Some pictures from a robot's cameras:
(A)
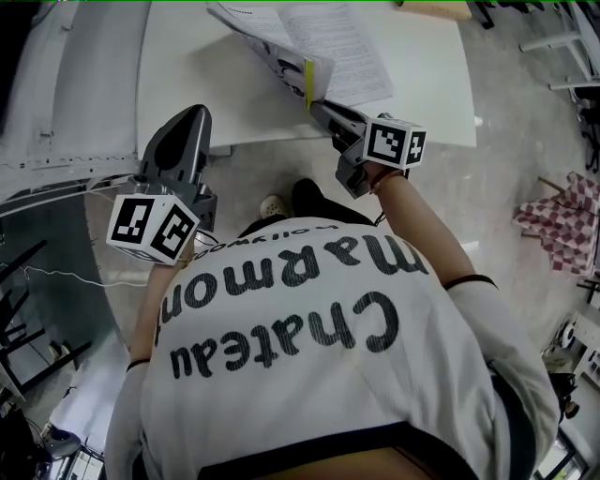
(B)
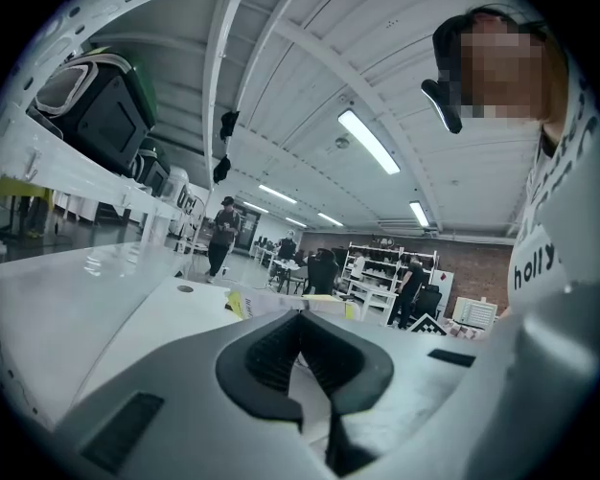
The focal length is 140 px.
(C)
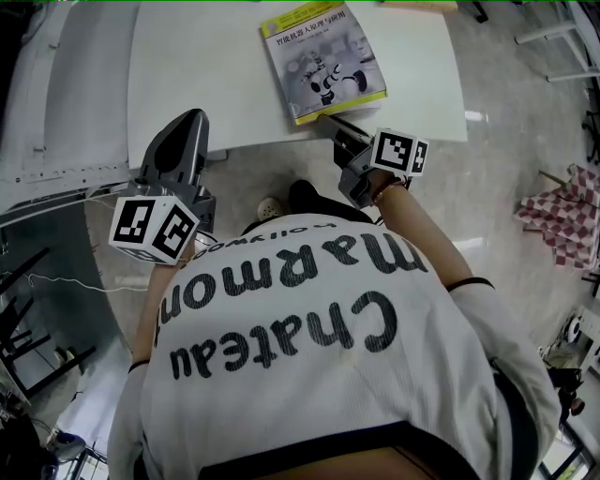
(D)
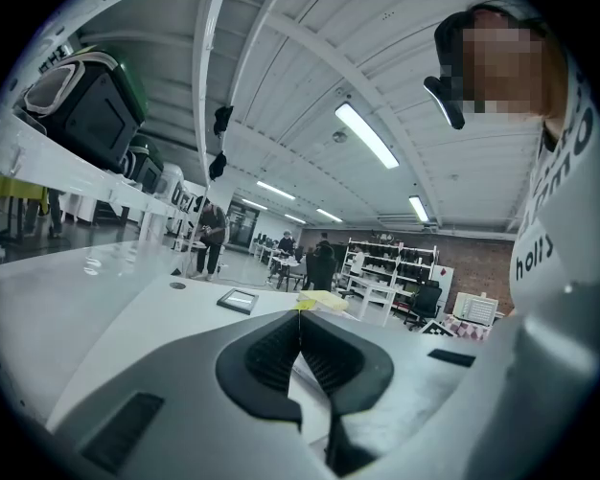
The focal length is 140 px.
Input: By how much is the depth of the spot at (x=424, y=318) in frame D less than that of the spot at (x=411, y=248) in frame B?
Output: 3.9 feet
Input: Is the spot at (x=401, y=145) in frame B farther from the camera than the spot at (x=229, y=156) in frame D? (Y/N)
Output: N
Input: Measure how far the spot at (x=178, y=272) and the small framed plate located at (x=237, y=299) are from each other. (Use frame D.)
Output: 5.2 feet
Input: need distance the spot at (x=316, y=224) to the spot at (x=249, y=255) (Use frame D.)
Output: 7.7 feet
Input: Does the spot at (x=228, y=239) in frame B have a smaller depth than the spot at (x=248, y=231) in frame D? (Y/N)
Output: Y
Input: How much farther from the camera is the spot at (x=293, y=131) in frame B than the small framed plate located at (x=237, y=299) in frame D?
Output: 5.1 feet
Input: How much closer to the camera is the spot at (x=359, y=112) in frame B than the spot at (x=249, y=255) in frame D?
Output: 9.6 feet
